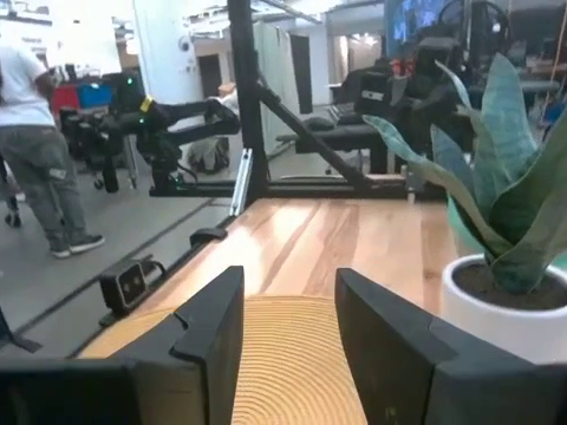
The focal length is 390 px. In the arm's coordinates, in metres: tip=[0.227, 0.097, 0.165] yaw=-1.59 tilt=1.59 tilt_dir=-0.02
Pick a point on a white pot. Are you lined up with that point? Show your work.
White pot: pixel (538, 334)
Where the gripper would land if lowered vertically: below the picture
Offset right in the picture ≈ 0.178 m
Offset up in the picture ≈ 0.121 m
Picture right, in the arm's axes = (cos(yaw), sin(yaw)) = (cos(-1.59), sin(-1.59)) = (-0.019, -1.000)
Picture up, in the arm's axes = (-sin(yaw), cos(yaw)) = (1.000, -0.019)
Move = offset right * picture right + offset up * picture up = 0.178 * (-0.019, -1.000) + 0.121 * (1.000, -0.019) = (0.118, -0.180) m
Goal = tip + move = (0.227, 0.097) + (0.118, -0.180) = (0.345, -0.083) m
Distance to move = sqrt(0.118^2 + (-0.180)^2) = 0.215 m
Lined up (within 0.02 m)? 0.215 >= 0.02, so no
